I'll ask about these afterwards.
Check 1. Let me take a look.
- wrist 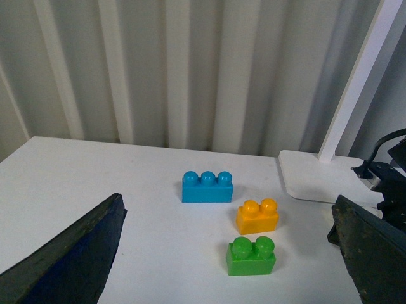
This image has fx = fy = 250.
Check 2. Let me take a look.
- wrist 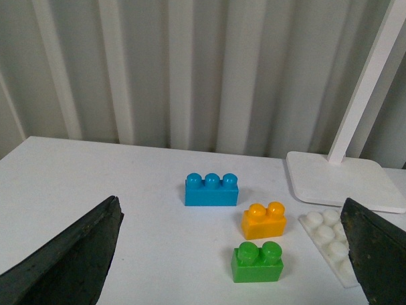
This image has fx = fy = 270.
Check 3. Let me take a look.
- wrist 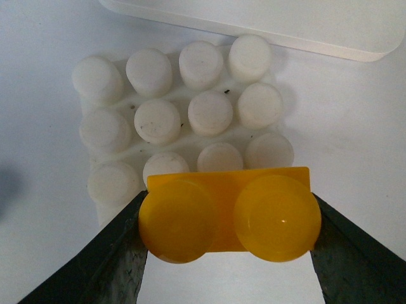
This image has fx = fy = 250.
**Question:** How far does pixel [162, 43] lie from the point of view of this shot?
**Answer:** 17.7 centimetres

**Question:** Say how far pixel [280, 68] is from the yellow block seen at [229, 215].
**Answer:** 13.2 centimetres

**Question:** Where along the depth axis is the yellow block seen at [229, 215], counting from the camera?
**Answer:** 9.0 centimetres

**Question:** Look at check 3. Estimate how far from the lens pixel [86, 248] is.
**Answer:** 6.9 centimetres

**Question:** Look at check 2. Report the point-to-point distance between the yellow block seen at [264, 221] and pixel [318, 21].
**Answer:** 41.8 centimetres

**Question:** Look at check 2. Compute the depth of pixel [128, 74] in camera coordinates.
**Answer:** 60.7 centimetres

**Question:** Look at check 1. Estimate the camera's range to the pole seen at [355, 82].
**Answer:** 49.5 centimetres

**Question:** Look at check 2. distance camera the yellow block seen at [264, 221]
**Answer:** 42.3 centimetres

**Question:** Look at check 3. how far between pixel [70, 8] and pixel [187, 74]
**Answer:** 10.2 centimetres

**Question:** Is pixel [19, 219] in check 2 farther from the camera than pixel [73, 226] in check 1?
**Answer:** yes

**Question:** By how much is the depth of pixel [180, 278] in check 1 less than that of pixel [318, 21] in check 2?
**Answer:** 17.5 centimetres

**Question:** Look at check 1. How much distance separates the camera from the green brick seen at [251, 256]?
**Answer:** 35.9 centimetres

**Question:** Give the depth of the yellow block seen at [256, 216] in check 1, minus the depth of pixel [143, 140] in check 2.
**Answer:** -30.9 centimetres

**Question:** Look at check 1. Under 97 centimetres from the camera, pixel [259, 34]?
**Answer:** yes

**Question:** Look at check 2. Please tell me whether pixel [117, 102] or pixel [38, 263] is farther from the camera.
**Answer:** pixel [117, 102]

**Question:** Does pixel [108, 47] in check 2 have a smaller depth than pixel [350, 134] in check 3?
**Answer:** no

